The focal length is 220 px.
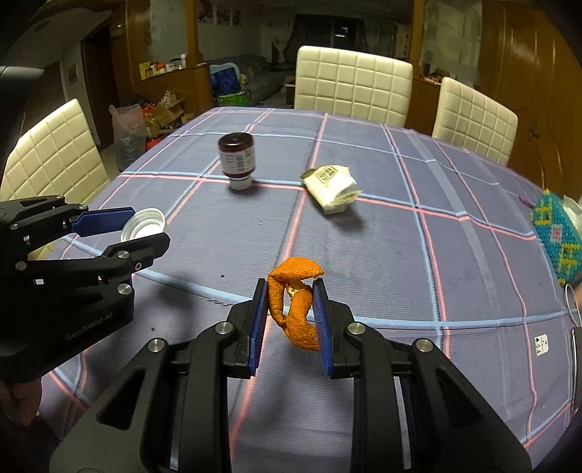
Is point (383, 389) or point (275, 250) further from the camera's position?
point (275, 250)

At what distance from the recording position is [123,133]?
1.574 meters

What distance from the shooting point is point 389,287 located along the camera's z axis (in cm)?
18.9

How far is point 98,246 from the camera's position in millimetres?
209

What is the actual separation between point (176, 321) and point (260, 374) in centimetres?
8.2

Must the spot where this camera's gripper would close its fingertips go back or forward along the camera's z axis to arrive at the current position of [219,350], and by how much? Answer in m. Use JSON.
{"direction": "back", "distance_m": 0.064}

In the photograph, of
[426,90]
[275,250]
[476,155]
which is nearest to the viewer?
[275,250]

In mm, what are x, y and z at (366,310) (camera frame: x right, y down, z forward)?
(63, 65, 173)

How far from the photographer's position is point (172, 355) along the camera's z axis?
0.208 ft

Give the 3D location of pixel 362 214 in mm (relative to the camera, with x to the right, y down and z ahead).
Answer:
(86, -23, 258)

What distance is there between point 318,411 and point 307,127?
1.592ft

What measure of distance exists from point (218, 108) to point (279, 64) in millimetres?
5573

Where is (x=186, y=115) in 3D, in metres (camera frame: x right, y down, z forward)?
(-1.095, -1.239, 1.939)

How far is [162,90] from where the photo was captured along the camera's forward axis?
178.2cm

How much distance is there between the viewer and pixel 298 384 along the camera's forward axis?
0.133 meters

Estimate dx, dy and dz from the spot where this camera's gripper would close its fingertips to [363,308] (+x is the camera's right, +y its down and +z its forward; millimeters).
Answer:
(60, 27, 46)

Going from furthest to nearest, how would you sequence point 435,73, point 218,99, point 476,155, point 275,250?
1. point 218,99
2. point 435,73
3. point 476,155
4. point 275,250

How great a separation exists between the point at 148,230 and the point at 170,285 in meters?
0.064

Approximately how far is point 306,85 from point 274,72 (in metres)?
4.704

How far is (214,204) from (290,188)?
9.9cm

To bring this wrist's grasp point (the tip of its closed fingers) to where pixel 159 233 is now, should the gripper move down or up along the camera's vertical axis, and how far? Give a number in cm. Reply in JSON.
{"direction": "up", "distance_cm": 3.7}

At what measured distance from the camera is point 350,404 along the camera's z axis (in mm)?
120

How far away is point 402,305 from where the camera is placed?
176 mm

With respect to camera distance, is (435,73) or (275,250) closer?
(275,250)

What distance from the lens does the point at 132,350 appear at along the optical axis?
0.443ft

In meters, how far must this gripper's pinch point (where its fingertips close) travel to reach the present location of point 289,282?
0.019

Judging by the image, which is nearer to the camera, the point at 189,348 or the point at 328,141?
the point at 189,348
